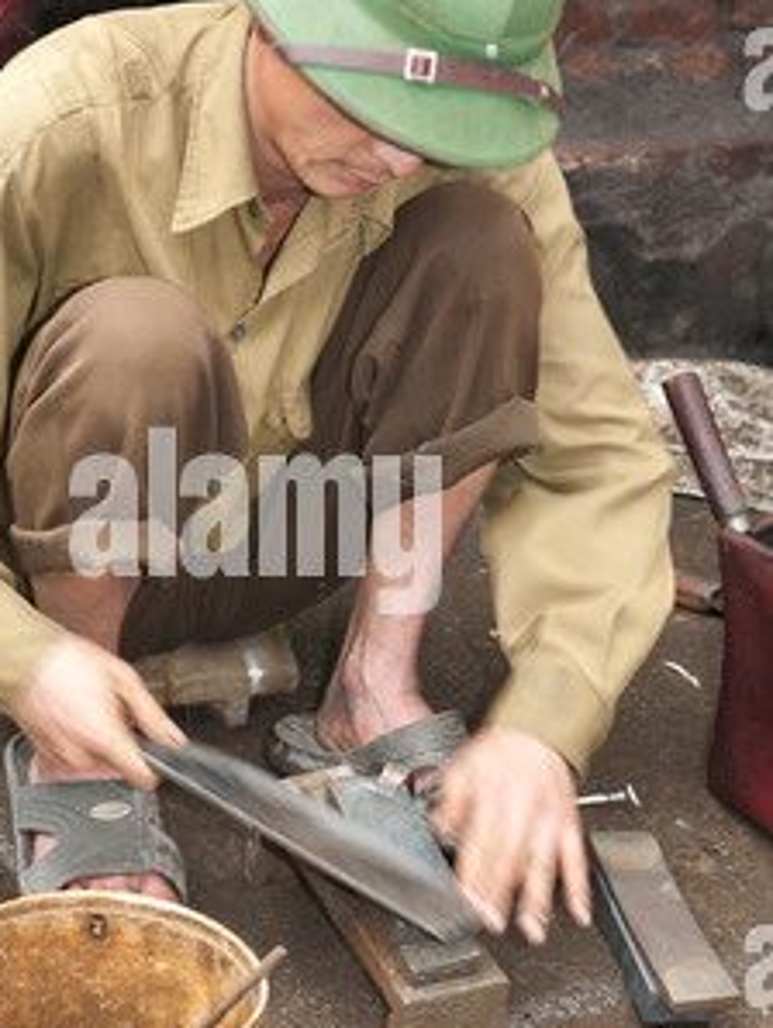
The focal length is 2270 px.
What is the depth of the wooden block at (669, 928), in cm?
304.1
